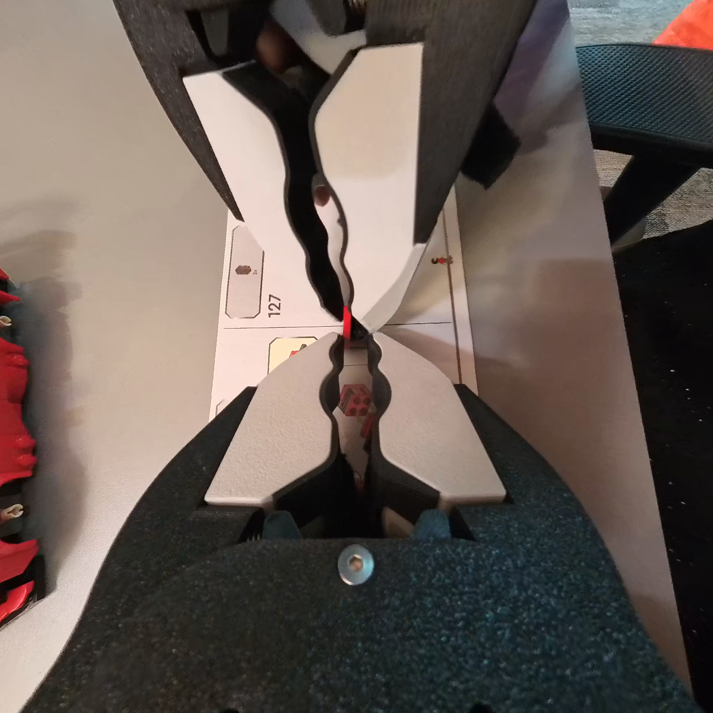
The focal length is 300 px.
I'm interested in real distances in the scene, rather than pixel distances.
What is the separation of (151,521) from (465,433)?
0.073 meters

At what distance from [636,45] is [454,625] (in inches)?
15.25

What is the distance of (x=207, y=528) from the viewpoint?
0.059 meters

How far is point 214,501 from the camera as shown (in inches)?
2.50

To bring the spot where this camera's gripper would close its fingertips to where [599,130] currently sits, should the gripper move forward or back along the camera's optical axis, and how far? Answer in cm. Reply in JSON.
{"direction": "forward", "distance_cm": 7.2}

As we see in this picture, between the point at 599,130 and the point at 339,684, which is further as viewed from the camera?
the point at 599,130

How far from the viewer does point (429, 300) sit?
152 millimetres

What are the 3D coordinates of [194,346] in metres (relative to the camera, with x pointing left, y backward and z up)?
(0.081, -0.150, 0.005)

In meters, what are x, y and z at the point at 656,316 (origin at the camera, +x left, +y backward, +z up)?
(-0.155, -0.154, 0.020)

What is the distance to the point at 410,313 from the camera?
0.495ft

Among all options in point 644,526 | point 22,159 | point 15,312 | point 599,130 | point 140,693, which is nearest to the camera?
point 140,693

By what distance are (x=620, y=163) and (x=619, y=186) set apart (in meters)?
1.043

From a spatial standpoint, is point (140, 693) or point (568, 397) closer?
point (140, 693)

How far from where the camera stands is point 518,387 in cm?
14.1

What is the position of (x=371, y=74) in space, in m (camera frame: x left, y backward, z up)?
(-0.003, -0.062, 0.058)

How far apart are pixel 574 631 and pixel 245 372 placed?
13.8 centimetres

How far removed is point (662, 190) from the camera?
0.284 metres

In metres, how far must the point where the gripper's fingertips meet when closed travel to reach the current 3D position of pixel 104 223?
0.159

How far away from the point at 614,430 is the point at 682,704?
4.74 inches

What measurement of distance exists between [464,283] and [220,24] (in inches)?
5.04

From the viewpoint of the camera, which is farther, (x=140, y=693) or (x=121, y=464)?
(x=121, y=464)

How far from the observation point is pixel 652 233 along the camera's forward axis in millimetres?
925

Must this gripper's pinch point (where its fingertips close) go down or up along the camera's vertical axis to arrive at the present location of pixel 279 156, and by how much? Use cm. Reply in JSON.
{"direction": "up", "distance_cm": 4.8}

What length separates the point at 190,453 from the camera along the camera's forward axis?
74mm

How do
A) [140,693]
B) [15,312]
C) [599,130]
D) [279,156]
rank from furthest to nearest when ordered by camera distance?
[599,130] → [15,312] → [279,156] → [140,693]

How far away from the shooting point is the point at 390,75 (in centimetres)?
6.1

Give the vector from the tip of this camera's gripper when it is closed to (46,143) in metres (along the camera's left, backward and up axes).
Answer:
(0.190, -0.039, 0.122)
